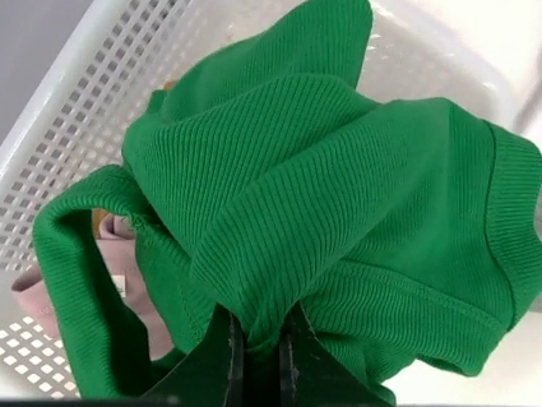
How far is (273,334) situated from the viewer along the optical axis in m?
0.107

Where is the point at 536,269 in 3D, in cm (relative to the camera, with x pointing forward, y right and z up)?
(17.4, 9.5, -2.4)

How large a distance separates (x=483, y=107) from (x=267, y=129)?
0.234 m

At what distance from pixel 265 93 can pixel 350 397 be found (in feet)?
0.263

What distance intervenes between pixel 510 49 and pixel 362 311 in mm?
357

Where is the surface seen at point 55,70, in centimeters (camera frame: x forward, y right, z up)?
(33.4, -14.2, 8.7)

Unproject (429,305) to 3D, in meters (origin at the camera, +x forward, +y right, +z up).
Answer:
(0.151, 0.049, -0.032)

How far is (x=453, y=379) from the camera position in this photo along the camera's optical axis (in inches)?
15.50

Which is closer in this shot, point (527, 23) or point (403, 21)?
point (403, 21)

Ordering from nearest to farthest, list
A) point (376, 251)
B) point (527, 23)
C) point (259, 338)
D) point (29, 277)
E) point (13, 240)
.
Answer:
point (259, 338) → point (376, 251) → point (29, 277) → point (13, 240) → point (527, 23)

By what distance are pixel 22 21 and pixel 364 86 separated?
0.242 m

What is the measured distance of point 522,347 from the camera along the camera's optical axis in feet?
1.283

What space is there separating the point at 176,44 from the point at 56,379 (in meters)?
0.274

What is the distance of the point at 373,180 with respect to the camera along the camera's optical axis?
0.125 metres

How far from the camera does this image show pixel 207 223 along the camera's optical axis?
11.8cm

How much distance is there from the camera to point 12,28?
34.0cm

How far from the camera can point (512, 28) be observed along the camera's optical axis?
41.3 cm

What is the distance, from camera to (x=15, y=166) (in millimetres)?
337

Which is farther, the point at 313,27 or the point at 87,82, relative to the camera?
the point at 87,82

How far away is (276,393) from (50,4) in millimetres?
348

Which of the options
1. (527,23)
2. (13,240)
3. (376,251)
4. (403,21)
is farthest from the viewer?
(527,23)

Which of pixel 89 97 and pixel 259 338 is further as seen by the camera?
pixel 89 97

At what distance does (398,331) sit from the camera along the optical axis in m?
0.143
